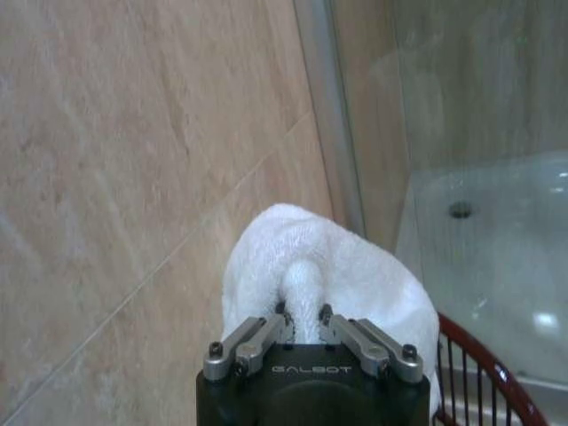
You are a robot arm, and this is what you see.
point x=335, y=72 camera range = 45 cm
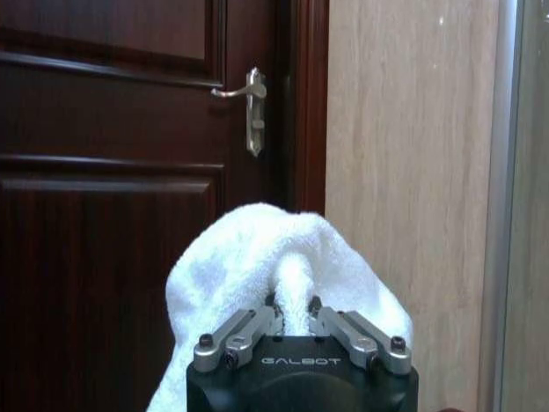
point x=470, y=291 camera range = 76 cm
